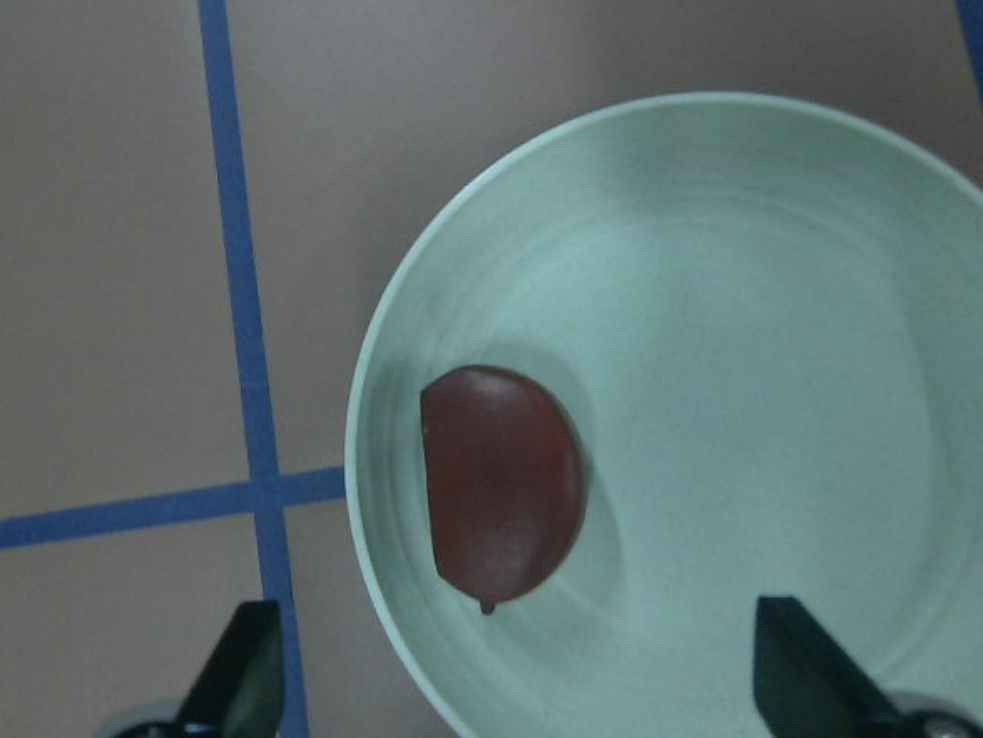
<question>Quick one: is the pale green plate seen at (736,276) leftward of the tool tip?</question>
<answer>no</answer>
<question>What's the along-axis gap between the gripper tips and the pale green plate seen at (736,276) (metres)?</question>
<answer>0.076</answer>
<question>What vertical jog, in the tool frame, puts the fingertips in line with the pale green plate seen at (736,276) (metres)? Positive means down.</question>
<answer>-0.068</answer>
